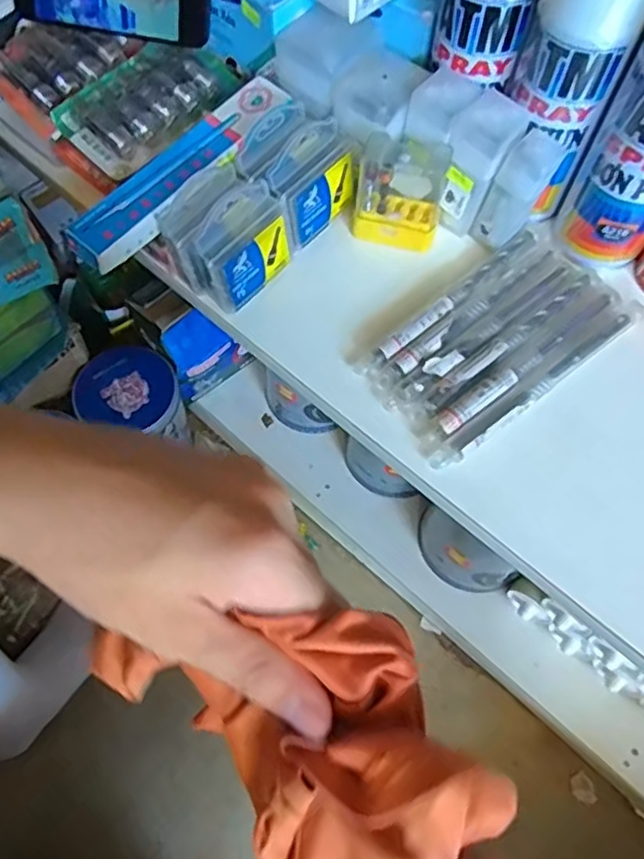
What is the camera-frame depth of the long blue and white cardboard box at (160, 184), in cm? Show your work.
Opposite edges: (77, 260), (286, 93)
Physical span parallel to the image plane: about 20.2 cm
Apparent span = sqrt((286 - 77)^2 + (260 - 93)^2) = 268 px
Focal length: about 650 px
Depth = focal length * physical span / apparent span = 650 * 20.2 / 268 = 49.0 cm
